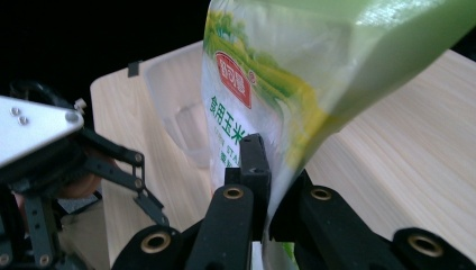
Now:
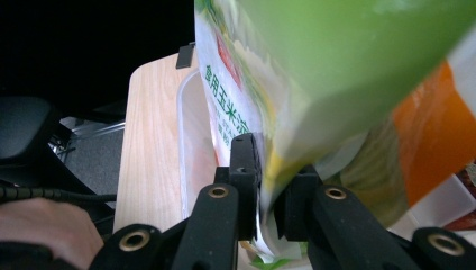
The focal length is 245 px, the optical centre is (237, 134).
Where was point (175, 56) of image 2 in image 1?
[126, 70]
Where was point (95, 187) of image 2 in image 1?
hidden
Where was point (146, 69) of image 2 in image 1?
[103, 81]
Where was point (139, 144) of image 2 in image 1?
[109, 126]
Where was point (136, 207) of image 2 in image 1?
hidden
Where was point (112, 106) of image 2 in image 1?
hidden
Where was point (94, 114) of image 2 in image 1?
hidden
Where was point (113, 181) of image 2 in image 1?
hidden
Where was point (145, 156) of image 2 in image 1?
[115, 132]
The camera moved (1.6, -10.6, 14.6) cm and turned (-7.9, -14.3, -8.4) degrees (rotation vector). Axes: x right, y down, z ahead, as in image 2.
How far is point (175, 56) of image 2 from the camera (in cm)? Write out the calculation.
Match in image 1: (126, 70)
Lens distortion: small
Without the rotation = (126, 70) rotated by (7.9, 14.3, 8.4) degrees = (202, 27)
Disparity in y = 27 - 56 = -29 px
Pixels from centre = 27 - 134 = -107 px
Depth = (focal length * move down - pixels from centre * move ahead) / disparity = (245 * (-10.6) - (-107) * 14.6) / (-29) = (-2597 - (-1562.2)) / (-29) = -1034.8 / (-29) = 35.7 cm
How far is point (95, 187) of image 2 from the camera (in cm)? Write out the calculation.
Match in image 1: hidden, so can't triangulate
Estimated depth ~ 104.1 cm
